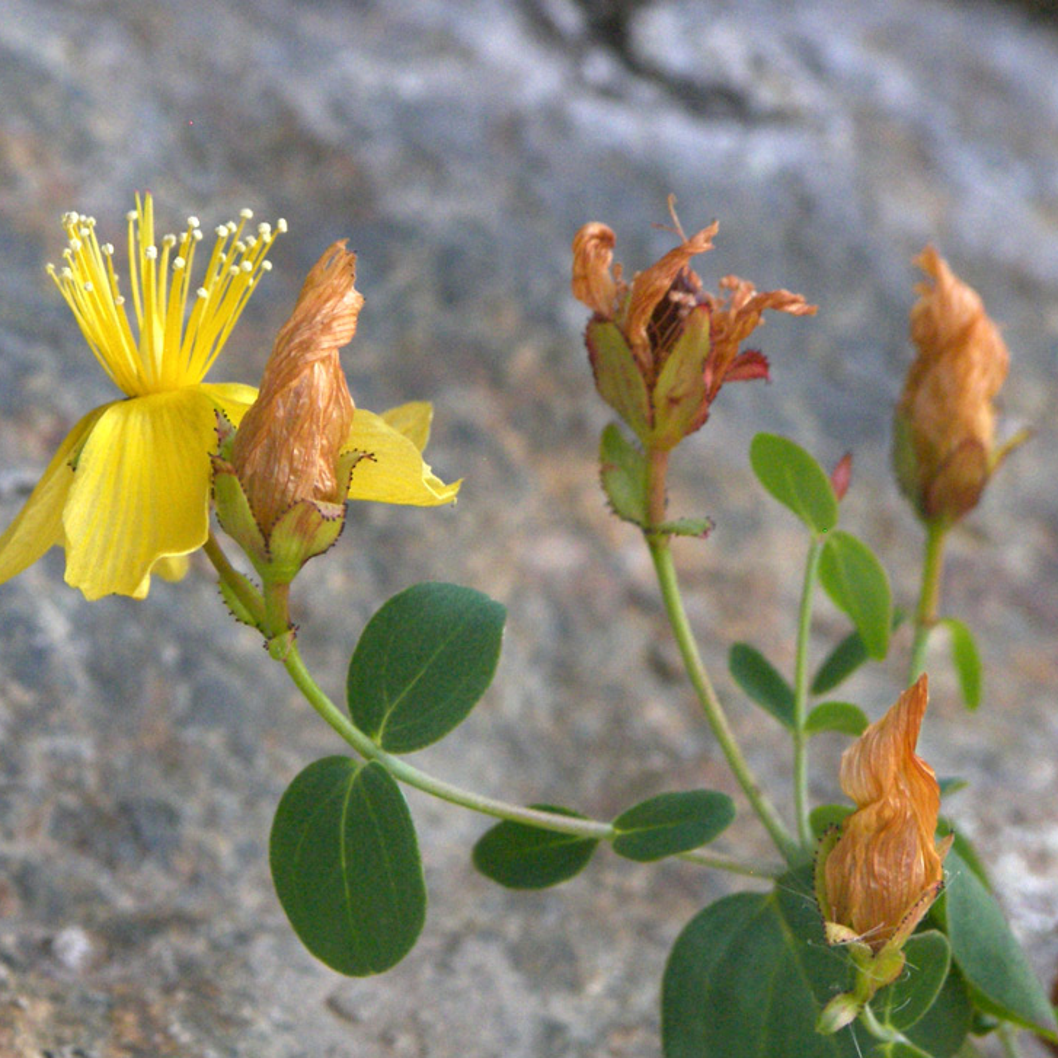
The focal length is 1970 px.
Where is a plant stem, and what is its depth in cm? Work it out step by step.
Pixel: (424, 777)
Endpoints: (284, 664), (613, 836)
Span in the image = √((613 - 284)² + (836 - 664)²) = 371 px
True span ≈ 1.9 cm
Distance = focal length × true span / span in the image = 1970 × 1.9 / 371 = 10.1 cm
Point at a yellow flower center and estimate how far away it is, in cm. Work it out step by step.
Pixel: (162, 296)
Endpoints: (77, 319), (269, 264)
Span in the image = √((269 - 77)² + (319 - 264)²) = 200 px
True span ≈ 1.1 cm
Distance = focal length × true span / span in the image = 1970 × 1.1 / 200 = 10.8 cm
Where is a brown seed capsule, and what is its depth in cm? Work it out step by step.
Pixel: (301, 398)
Endpoints: (267, 534), (342, 240)
Span in the image = √((342 - 267)² + (534 - 240)²) = 303 px
True span ≈ 1.4 cm
Distance = focal length × true span / span in the image = 1970 × 1.4 / 303 = 9.1 cm
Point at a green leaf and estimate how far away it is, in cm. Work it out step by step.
Pixel: (349, 865)
Endpoints: (326, 757), (370, 972)
Span in the image = √((370 - 326)² + (972 - 757)²) = 219 px
True span ≈ 1.1 cm
Distance = focal length × true span / span in the image = 1970 × 1.1 / 219 = 9.9 cm
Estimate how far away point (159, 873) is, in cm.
13.9
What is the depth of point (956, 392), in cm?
11.6
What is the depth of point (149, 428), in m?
0.10
